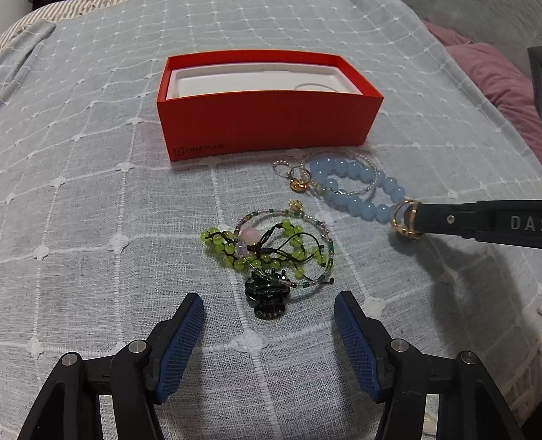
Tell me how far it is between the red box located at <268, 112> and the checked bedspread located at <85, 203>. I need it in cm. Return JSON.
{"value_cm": 15.7}
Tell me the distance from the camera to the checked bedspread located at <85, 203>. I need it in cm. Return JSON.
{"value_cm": 15.1}
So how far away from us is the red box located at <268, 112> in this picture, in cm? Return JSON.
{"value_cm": 16.9}
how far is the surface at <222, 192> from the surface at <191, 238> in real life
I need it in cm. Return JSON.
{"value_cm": 4.2}
